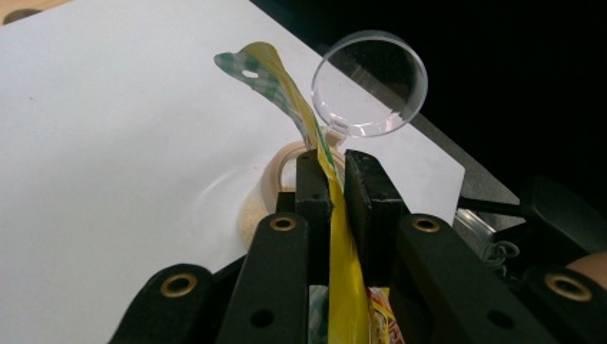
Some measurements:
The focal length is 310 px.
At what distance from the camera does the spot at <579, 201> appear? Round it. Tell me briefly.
Roughly 40 centimetres.

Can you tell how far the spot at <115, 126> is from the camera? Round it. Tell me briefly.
Looks like 28 centimetres.

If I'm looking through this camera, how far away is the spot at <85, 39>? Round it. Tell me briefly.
31 centimetres.

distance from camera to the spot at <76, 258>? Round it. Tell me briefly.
The camera is 23 centimetres from the spot at <76, 258>.

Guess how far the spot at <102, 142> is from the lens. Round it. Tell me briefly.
Looks like 27 centimetres.

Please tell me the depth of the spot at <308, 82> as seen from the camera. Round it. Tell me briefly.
42 centimetres or so.

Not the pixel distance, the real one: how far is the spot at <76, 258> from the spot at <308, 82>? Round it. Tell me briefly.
Estimated: 32 centimetres.

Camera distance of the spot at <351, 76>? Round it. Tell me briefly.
23 centimetres or so.

